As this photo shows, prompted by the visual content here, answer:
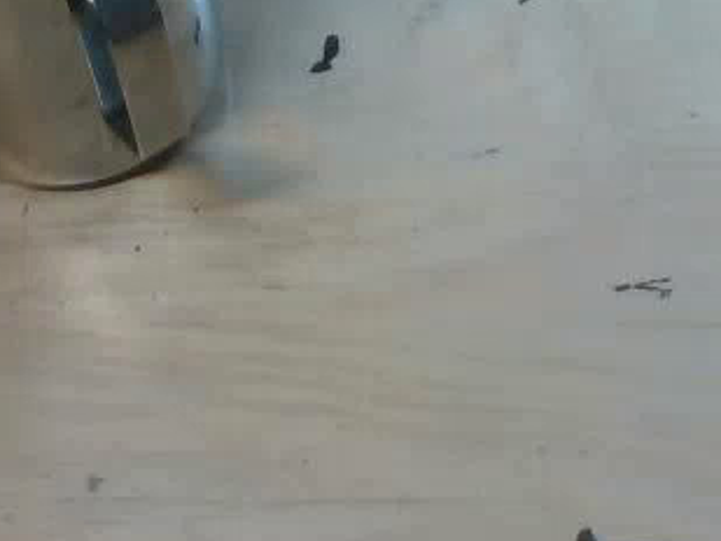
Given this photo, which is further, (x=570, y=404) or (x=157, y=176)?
(x=157, y=176)

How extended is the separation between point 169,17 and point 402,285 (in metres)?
0.082

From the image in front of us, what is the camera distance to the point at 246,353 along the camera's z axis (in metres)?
0.326

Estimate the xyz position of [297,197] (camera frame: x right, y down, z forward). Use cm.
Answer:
(-1.5, -1.8, 35.1)

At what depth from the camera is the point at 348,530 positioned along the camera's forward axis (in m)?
0.298

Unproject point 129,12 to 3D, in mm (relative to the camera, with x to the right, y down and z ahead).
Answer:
(-45, -50, 281)

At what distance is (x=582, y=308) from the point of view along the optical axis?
0.325 meters

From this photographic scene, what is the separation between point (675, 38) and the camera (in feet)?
1.209

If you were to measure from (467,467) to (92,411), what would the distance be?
0.086 meters

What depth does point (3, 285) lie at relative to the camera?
342 mm

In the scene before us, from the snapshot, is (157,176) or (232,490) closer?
(232,490)

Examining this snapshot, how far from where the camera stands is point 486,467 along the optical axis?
30.4cm

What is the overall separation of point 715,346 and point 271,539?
0.346 ft

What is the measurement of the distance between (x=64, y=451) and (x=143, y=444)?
1.8 cm

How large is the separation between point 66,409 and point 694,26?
0.598 feet

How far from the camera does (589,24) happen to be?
374 millimetres

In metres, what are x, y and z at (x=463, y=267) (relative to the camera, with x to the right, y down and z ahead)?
(0.024, -0.001, 0.335)

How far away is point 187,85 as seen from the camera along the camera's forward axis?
1.146ft

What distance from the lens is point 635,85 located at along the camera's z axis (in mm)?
361

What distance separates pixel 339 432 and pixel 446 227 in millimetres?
60

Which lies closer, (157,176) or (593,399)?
(593,399)
